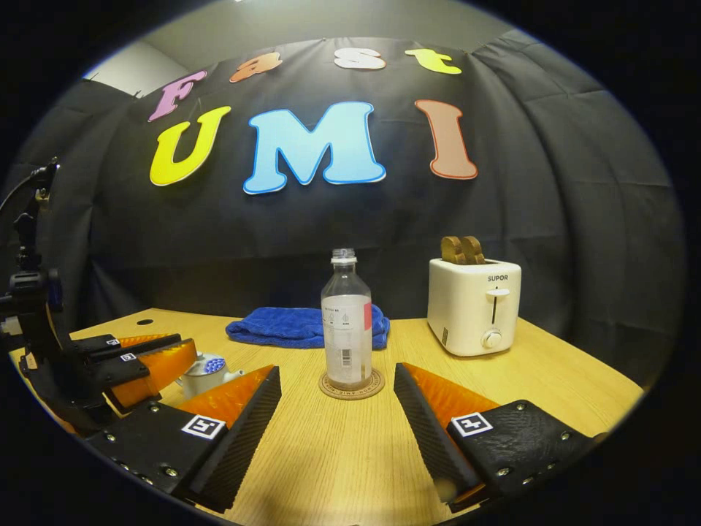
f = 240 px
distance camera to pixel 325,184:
20.1 in
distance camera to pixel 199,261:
21.1 in
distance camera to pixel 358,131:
19.9 in
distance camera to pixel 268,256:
20.7 in
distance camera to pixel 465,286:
11.4 in
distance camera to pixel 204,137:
19.7 in
